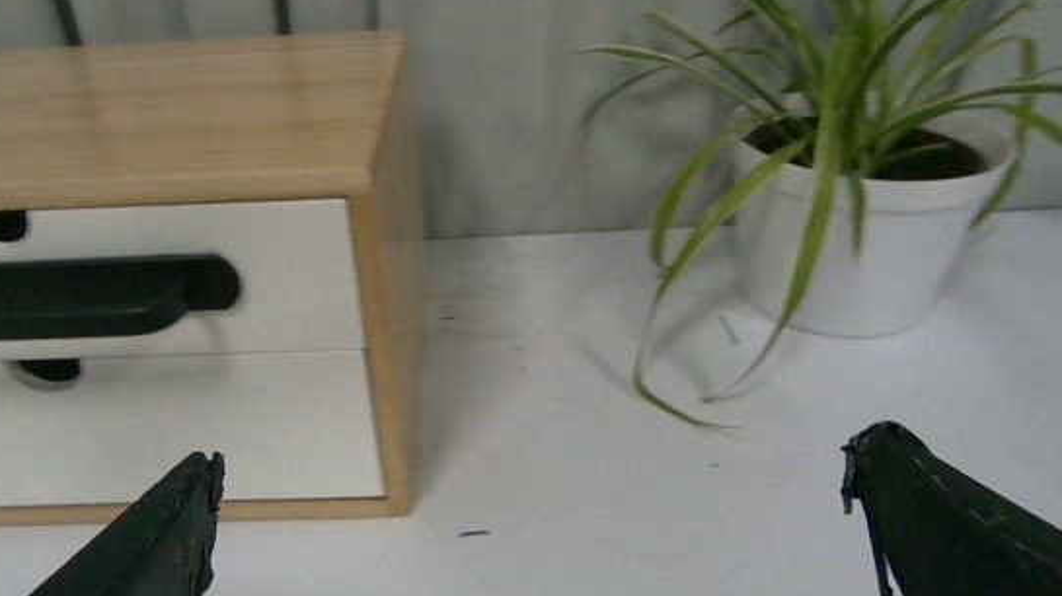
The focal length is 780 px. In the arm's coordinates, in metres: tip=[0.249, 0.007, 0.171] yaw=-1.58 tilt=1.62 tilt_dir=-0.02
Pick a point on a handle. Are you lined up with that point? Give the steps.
Handle: at (12, 295)
Where the gripper would land if lowered straight down: below the image
Error right in the image ~ -0.203 m
Error up in the image ~ 0.224 m
Image right, in the arm's axes = (cos(yaw), sin(yaw)) = (cos(-1.58), sin(-1.58)) = (-0.009, -1.000)
Image up, in the arm's axes = (-sin(yaw), cos(yaw)) = (1.000, -0.009)
Move = error right * image right + error up * image up = -0.203 * (-0.009, -1.000) + 0.224 * (1.000, -0.009) = (0.226, 0.201) m
Goal = tip + move = (0.249, 0.007) + (0.226, 0.201) = (0.475, 0.208) m
Distance to move = sqrt(0.226**2 + 0.201**2) = 0.302 m
Lined up (within 0.02 m)? 0.302 >= 0.02, so no
